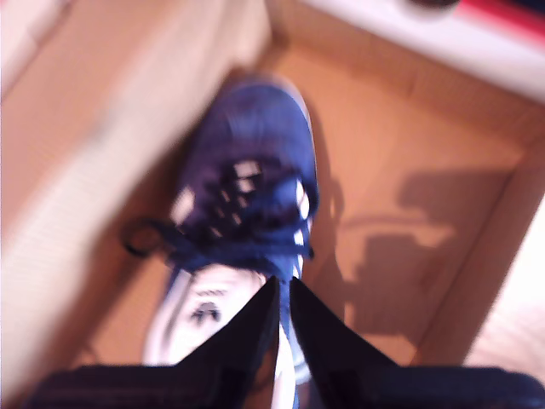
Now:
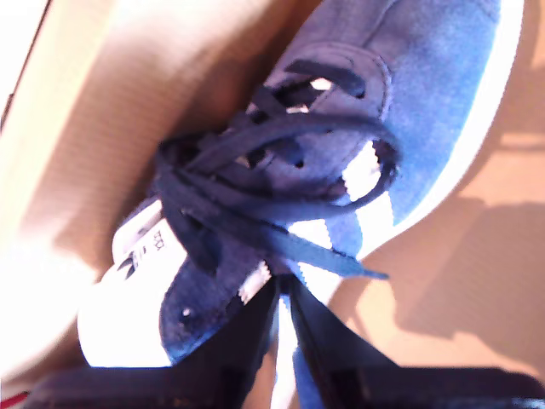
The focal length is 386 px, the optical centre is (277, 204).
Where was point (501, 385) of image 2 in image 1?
on the gripper
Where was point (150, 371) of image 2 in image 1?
on the gripper
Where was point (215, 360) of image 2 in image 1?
on the gripper
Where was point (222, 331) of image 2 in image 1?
on the gripper
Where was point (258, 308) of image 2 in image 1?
on the gripper
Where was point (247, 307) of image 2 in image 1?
on the gripper
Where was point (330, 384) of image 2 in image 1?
on the gripper
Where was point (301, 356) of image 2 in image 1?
on the gripper
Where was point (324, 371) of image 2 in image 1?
on the gripper
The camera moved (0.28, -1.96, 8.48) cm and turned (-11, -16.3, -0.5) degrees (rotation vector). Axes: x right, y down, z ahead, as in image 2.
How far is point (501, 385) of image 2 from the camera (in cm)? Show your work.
Match in image 1: it moves with the camera, so can't triangulate
Depth ≈ 5.4 cm
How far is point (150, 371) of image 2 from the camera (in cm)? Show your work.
Match in image 1: it moves with the camera, so can't triangulate
Depth ≈ 5.7 cm
